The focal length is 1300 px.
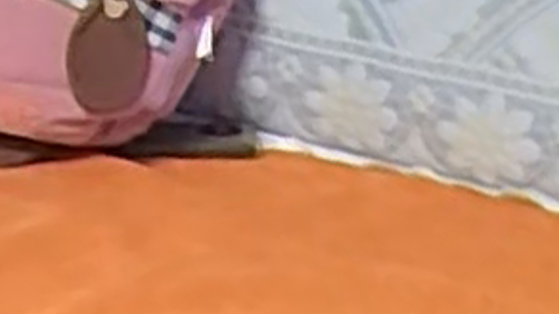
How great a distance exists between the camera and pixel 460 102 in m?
1.029

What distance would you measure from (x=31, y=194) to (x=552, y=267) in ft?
1.223

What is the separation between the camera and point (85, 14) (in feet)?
3.321

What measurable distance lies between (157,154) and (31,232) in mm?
221

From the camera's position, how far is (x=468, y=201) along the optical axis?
3.319 feet

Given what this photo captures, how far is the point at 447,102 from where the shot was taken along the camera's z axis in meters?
1.023

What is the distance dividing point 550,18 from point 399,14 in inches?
5.32

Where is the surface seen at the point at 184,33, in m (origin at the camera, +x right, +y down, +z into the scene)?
(-0.075, -0.098, 1.051)

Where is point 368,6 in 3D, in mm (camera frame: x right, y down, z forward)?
(72, -122, 1057)

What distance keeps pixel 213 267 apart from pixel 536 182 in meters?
0.313

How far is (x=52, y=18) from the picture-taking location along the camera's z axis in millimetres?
1023

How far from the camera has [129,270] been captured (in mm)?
827

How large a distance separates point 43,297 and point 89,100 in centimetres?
24.9

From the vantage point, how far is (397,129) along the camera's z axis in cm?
106.6

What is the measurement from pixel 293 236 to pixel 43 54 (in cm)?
25.5

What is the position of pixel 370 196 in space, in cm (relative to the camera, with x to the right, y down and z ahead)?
(7.0, 3.0, 100.8)

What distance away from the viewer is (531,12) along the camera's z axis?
1.000 meters

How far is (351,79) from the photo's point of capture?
1.062 m
